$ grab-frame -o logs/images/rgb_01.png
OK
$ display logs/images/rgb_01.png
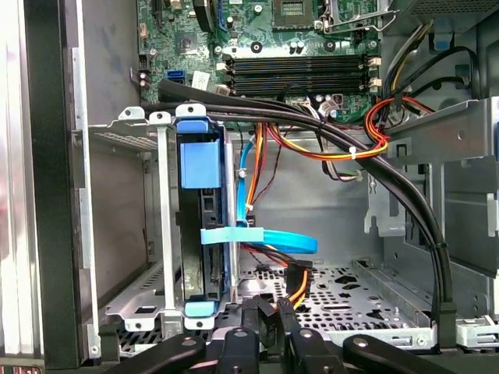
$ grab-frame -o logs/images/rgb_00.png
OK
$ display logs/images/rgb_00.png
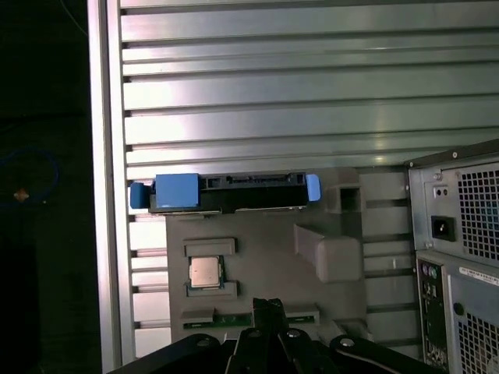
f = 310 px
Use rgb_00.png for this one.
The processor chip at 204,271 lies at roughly 12.9 inches from the camera.
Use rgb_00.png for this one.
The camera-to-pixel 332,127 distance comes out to 13.9 inches.
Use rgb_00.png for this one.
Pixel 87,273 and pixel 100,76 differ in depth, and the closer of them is pixel 100,76.
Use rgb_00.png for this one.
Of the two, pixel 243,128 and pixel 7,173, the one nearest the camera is pixel 243,128.
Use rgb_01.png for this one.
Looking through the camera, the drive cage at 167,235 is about 7.1 inches away.
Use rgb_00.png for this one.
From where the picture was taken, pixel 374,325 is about 13.6 inches away.
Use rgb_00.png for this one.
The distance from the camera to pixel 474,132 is 14.1 inches.
